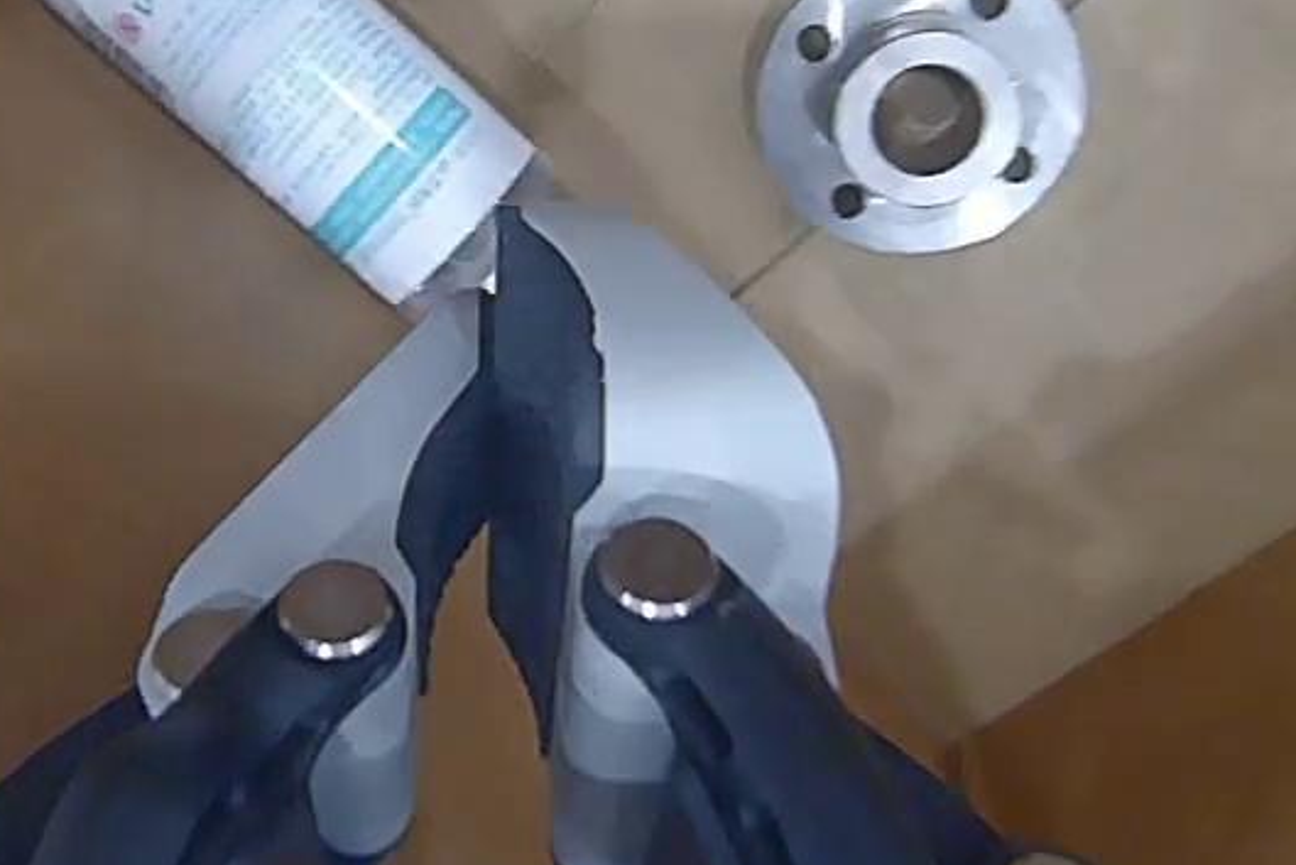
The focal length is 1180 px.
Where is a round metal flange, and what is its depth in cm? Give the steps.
Position in the image: (917, 104)
Edge pixels: (755, 95), (1084, 95)
Span in the image = 1084 − 755 = 329 px
Physical span ≈ 5.9 cm
Depth = focal length × physical span / span in the image = 1180 × 5.9 / 329 = 21.2 cm
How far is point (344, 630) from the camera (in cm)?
8.4
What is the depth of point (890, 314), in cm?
23.3
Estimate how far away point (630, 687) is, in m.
0.08
